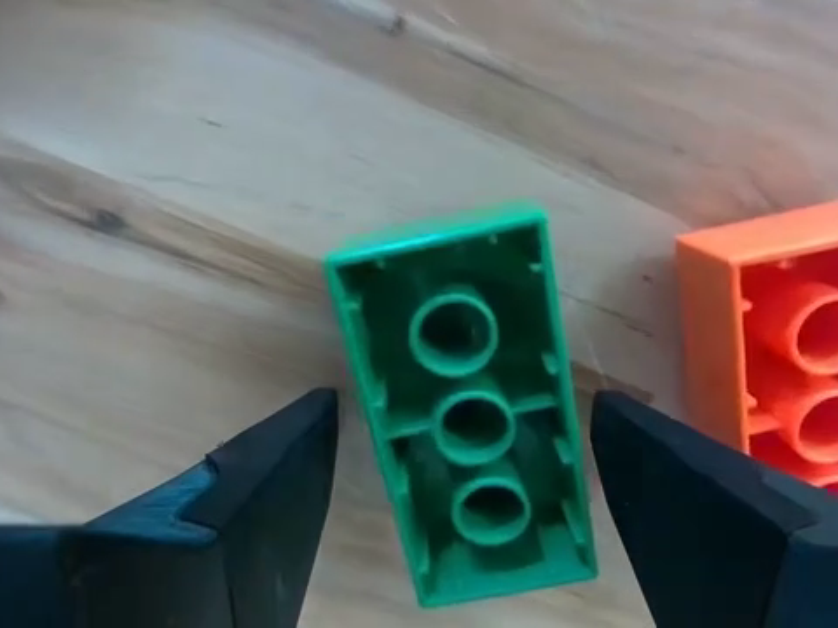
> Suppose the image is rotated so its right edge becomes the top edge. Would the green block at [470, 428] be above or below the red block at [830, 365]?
Below.
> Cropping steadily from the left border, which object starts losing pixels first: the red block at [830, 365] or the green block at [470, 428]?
The green block.
